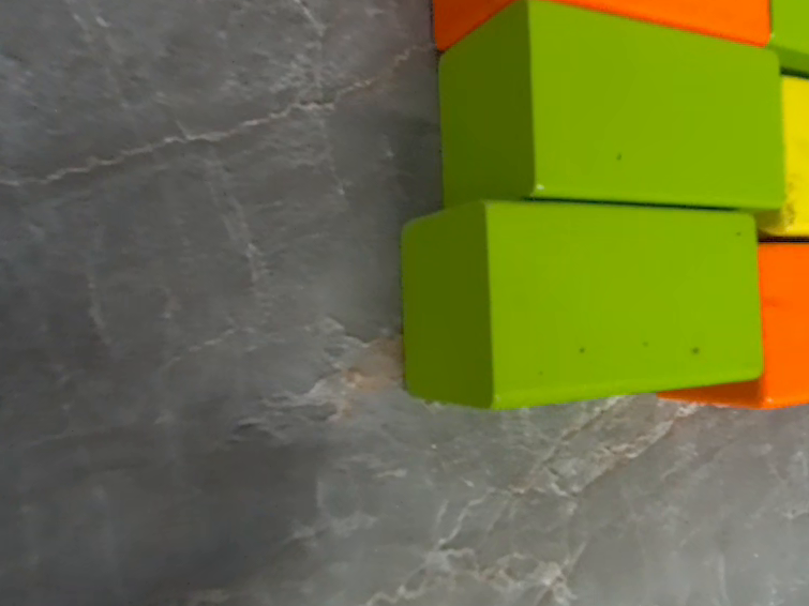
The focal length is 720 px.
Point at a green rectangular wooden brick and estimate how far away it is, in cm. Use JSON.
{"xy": [586, 104], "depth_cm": 11.7}
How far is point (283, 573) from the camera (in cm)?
11.9
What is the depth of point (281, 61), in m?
0.12
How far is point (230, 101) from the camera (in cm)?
11.8
